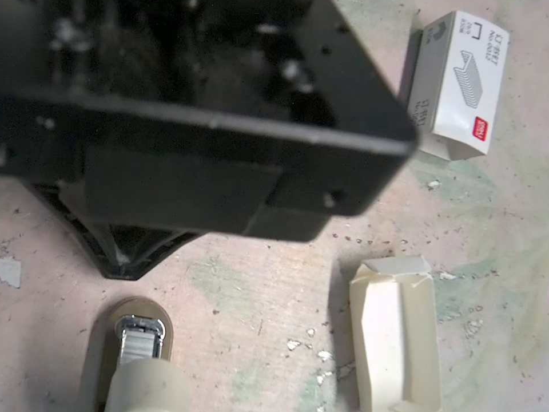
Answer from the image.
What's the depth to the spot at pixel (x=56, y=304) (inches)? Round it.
5
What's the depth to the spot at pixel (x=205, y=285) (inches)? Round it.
6
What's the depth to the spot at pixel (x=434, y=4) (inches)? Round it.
9
